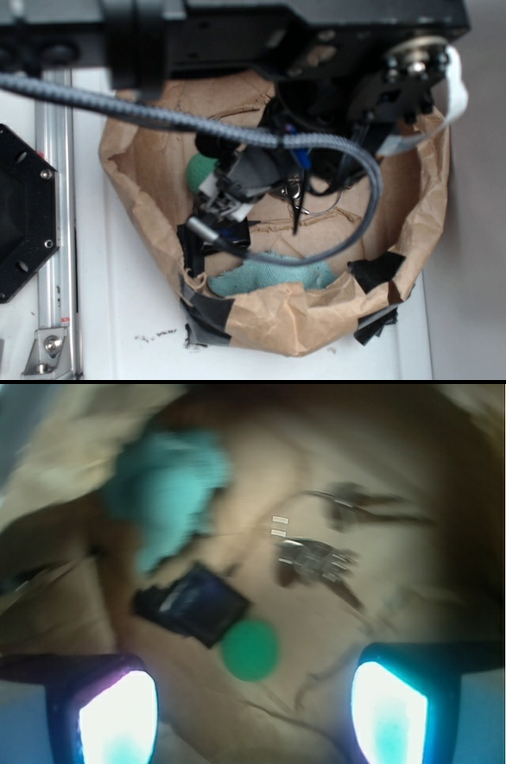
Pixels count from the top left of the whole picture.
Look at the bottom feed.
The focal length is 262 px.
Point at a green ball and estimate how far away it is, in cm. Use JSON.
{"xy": [250, 650], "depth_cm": 17.2}
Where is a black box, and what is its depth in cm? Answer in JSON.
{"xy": [191, 603], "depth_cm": 16.7}
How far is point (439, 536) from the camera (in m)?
0.161
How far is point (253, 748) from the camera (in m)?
0.199
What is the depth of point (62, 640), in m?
0.125
